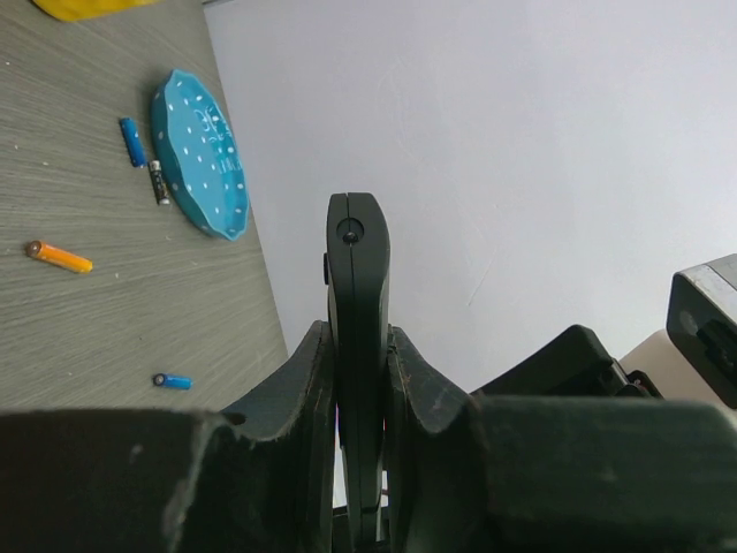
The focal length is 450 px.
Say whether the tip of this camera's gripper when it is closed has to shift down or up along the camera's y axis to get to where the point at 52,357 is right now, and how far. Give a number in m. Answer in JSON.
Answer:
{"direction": "down", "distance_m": 0.029}

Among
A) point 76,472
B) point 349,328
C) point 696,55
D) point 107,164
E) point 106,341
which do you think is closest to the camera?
point 76,472

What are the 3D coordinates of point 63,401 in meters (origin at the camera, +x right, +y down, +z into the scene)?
(-0.185, 0.074, 0.270)

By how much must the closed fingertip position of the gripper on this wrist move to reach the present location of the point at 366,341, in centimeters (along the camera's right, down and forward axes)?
(0.3, -0.5, -5.2)

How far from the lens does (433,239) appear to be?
743 millimetres

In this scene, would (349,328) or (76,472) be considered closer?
(76,472)

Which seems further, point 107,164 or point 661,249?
point 661,249

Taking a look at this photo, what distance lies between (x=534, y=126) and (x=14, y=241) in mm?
698

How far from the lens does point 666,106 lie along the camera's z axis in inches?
27.89

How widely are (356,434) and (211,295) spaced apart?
0.421 meters

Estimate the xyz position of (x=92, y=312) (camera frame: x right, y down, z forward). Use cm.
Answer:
(-19.2, 2.3, 31.0)

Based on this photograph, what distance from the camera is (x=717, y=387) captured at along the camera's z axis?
0.546 ft

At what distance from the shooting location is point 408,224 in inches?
29.22

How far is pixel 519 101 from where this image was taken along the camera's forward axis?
2.364 ft

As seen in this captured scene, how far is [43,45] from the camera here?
32.0 centimetres

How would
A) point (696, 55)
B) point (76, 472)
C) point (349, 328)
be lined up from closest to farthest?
1. point (76, 472)
2. point (349, 328)
3. point (696, 55)

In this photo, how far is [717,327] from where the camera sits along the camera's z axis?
0.155m

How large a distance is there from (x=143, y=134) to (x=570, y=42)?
2.130 feet

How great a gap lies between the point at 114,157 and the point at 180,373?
194 millimetres

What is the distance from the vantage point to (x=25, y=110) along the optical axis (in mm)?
291

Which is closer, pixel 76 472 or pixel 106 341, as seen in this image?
pixel 76 472

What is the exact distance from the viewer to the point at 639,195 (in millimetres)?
721

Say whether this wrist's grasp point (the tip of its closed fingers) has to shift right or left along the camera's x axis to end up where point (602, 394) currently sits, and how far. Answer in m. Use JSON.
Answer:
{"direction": "right", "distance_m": 0.102}

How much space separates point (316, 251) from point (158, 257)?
35.5 centimetres

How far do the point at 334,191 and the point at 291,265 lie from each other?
14.0 centimetres

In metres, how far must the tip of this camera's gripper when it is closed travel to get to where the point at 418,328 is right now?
0.615

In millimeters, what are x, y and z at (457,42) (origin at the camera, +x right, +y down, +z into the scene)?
(141, -379, 718)
